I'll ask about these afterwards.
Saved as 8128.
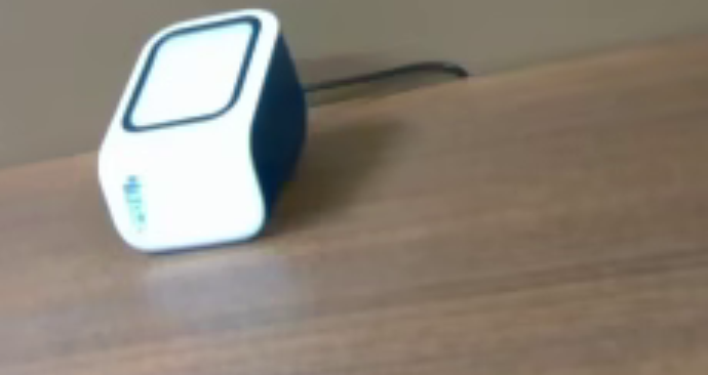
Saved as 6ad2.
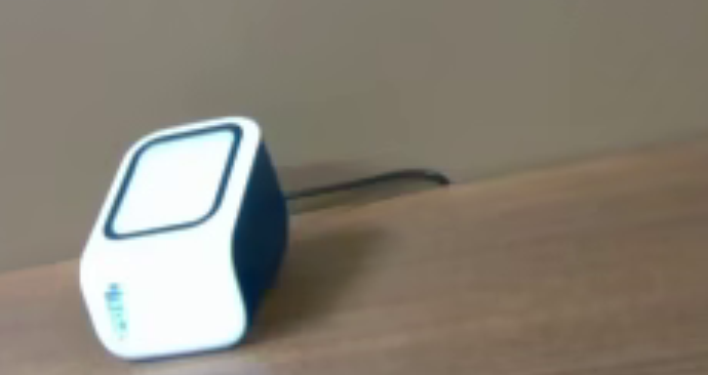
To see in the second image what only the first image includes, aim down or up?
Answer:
down
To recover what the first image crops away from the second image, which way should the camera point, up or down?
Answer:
up
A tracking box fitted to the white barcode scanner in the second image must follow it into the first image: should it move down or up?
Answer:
up
